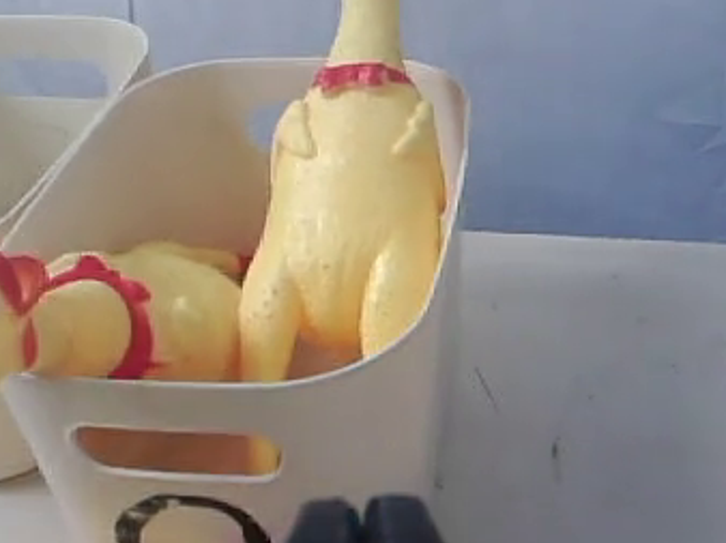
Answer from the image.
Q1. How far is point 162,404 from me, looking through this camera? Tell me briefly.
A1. Estimated at 36.3cm.

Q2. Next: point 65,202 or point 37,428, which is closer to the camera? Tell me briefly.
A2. The nearer one is point 37,428.

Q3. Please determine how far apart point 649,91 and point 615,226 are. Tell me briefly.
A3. ~11.6cm

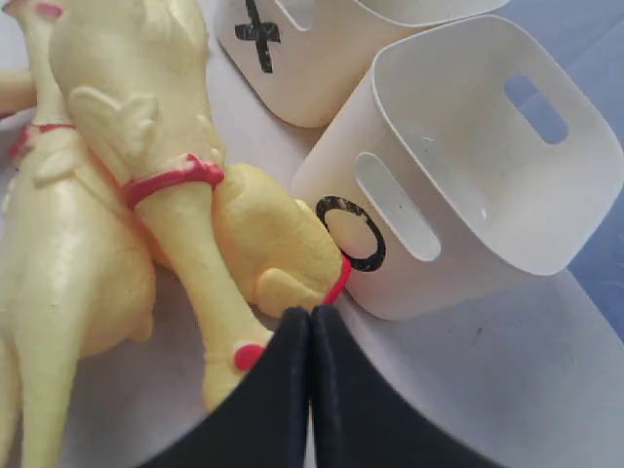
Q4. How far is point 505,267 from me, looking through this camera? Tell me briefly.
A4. Estimated at 27.5cm.

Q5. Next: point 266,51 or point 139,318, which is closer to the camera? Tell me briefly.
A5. The nearer one is point 139,318.

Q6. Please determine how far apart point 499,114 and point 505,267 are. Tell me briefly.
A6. ~25.7cm

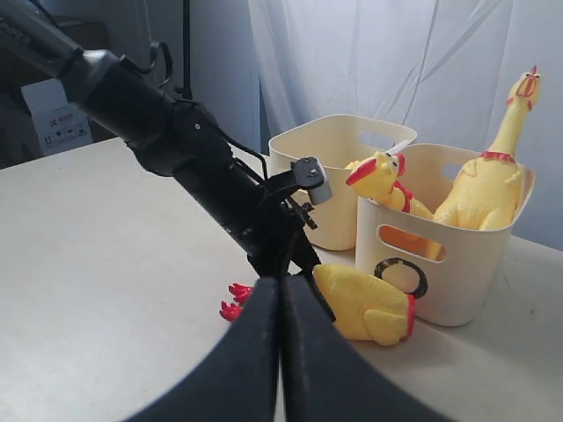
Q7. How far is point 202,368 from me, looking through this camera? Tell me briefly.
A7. Estimated at 7.4cm.

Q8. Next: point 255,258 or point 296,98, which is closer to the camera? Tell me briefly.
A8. The nearer one is point 255,258.

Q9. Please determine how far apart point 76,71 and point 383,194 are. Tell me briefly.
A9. ~30.3cm

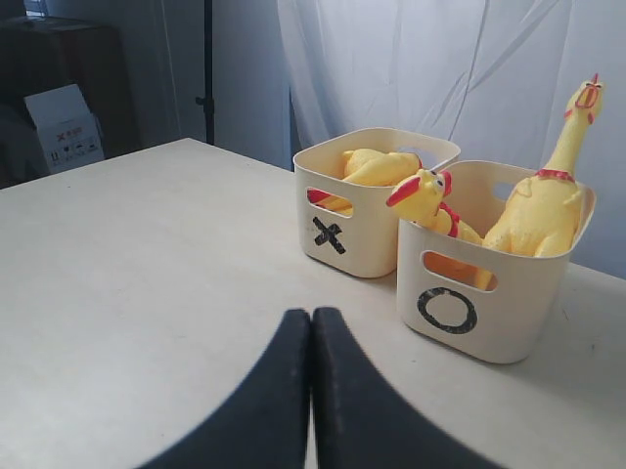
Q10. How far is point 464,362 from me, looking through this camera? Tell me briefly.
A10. Estimated at 53.0cm.

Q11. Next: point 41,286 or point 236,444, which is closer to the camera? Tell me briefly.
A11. The nearer one is point 236,444.

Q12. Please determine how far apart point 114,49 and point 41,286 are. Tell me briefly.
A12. ~140.5cm

